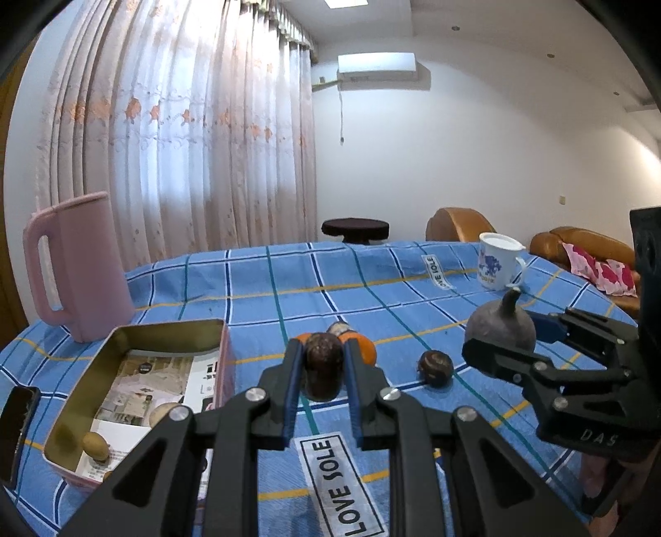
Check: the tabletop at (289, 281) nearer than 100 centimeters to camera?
yes

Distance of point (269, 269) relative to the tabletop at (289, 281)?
roughly 4.2 centimeters

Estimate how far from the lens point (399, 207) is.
roughly 245.0 centimeters

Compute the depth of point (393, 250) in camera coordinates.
roughly 47.7 centimeters

